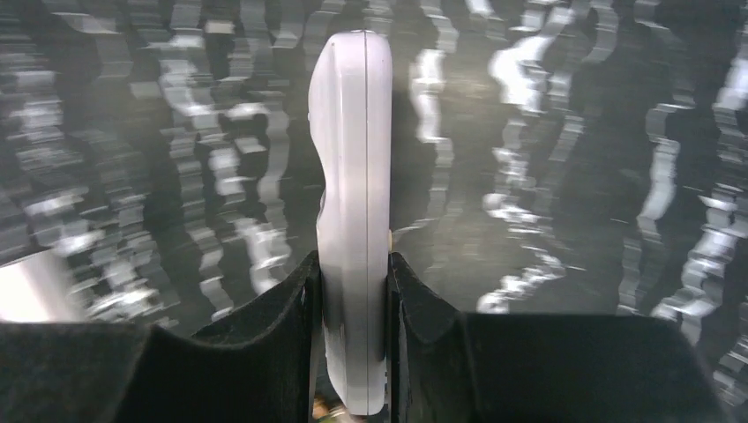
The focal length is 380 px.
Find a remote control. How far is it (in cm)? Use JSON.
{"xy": [353, 176], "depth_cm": 9.9}
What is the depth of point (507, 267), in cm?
24.9
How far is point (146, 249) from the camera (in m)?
0.25
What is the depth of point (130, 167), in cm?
23.9
